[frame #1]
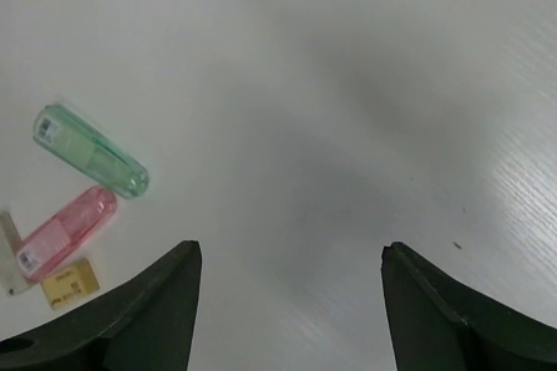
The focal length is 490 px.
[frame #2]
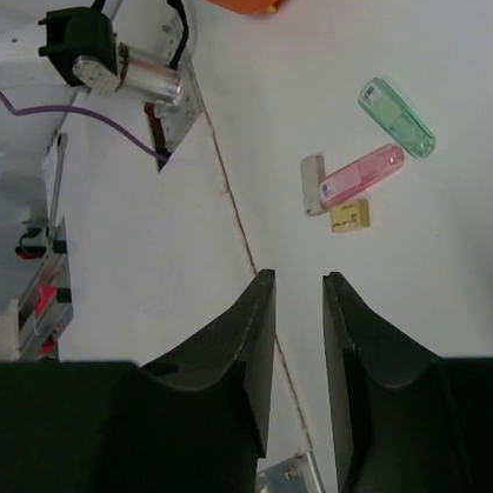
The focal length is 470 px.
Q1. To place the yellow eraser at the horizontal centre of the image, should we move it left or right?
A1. left

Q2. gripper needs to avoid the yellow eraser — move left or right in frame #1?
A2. right

